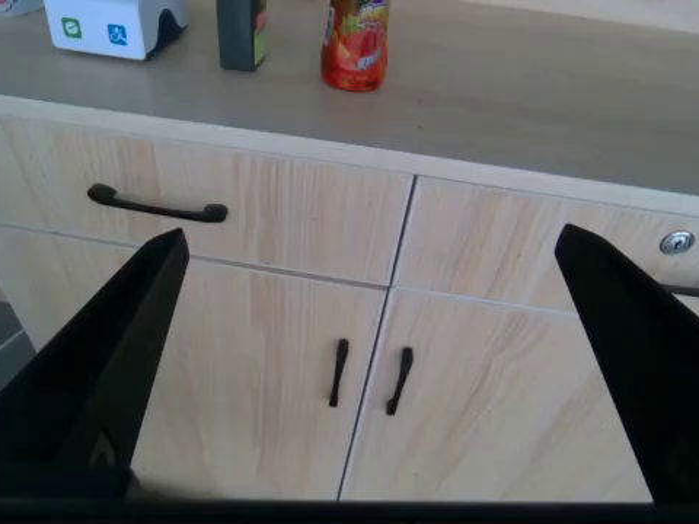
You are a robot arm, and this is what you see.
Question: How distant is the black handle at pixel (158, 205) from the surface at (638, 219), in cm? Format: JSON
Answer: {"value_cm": 41.7}

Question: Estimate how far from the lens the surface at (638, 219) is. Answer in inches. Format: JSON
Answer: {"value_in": 15.5}

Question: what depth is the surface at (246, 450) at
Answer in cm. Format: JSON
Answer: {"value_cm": 82.5}

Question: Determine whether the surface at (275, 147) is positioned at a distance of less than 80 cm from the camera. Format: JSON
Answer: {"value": true}

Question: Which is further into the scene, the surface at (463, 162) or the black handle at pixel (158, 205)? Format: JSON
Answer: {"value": "black handle at pixel (158, 205)"}

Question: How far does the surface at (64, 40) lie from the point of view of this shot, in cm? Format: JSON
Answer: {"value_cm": 44.0}

